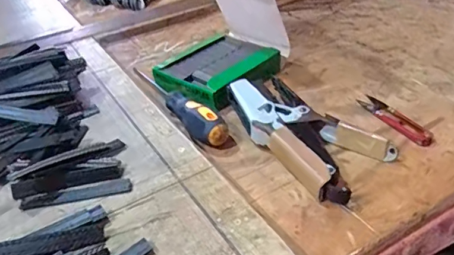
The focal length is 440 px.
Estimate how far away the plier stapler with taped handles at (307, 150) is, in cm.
44.0
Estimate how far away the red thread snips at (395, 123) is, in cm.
46.4
